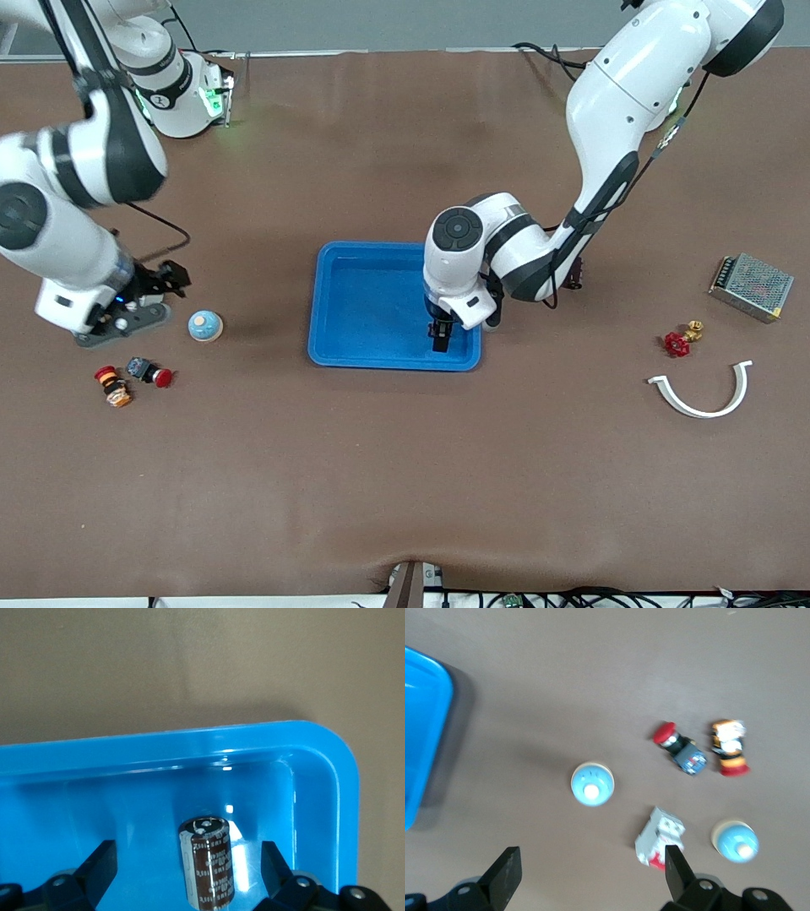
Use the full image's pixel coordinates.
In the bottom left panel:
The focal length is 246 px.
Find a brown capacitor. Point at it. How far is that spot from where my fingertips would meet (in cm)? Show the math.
Where the fingertips would meet: pixel (189, 854), depth ≈ 16.4 cm
Brown capacitor: pixel (207, 860), depth ≈ 13.1 cm
Forward = object depth - fingertip depth = 13.1 - 16.4 = -3.3 cm
Right of the fingertips ≈ 1.2 cm
Down from the fingertips ≈ -1.0 cm
Distance = √(forward² + right² + down²) = √((-3.3)² + 1.2² + (-1.0)²) = 3.7 cm
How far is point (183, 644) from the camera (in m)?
0.14
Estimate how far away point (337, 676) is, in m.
0.15
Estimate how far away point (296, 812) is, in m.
0.16
